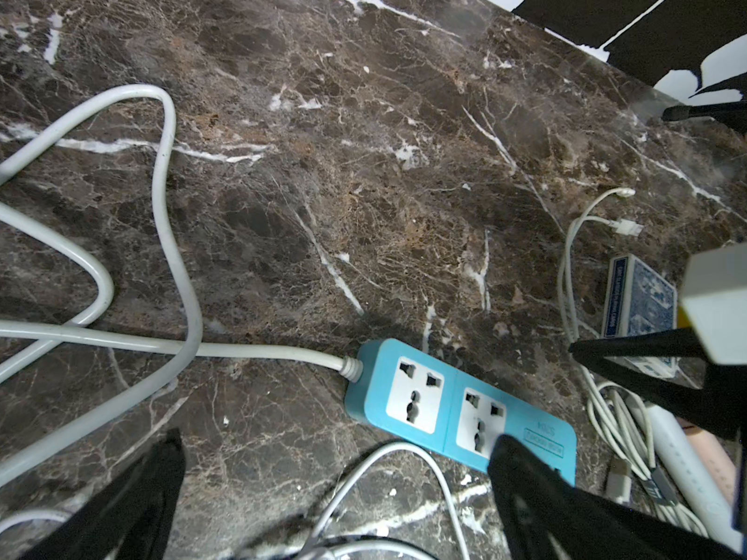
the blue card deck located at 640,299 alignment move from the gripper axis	29.1 cm right, then 6.7 cm down
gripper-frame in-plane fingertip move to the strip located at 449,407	7.3 cm right, then 6.9 cm down
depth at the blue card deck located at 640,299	29.3 cm
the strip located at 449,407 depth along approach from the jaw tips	7.5 cm
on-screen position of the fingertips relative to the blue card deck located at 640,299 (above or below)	below
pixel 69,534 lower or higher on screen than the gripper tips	lower
